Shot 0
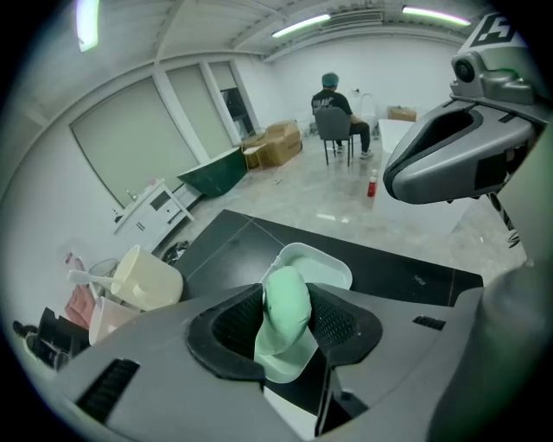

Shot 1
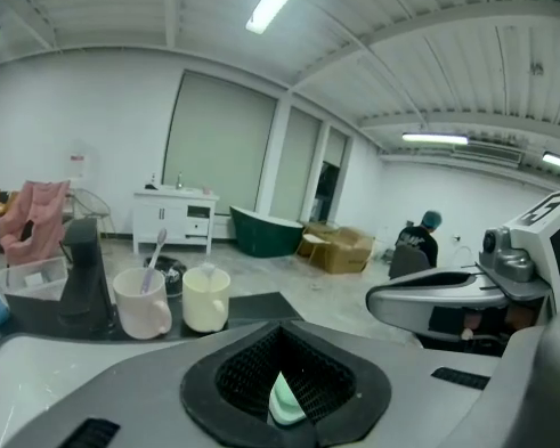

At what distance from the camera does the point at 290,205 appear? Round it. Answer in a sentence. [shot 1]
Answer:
From the look of it, the point at 290,205 is 3.4 meters from the camera.
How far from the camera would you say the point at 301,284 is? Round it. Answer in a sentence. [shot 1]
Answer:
Looking through the camera, the point at 301,284 is about 2.0 meters away.
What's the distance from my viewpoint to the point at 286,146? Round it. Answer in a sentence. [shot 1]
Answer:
Along the camera's viewing axis, the point at 286,146 is 3.1 meters out.
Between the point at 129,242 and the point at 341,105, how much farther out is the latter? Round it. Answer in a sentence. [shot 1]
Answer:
Taking the point at 129,242 as the reference, the point at 341,105 is farther away by 1.0 meters.
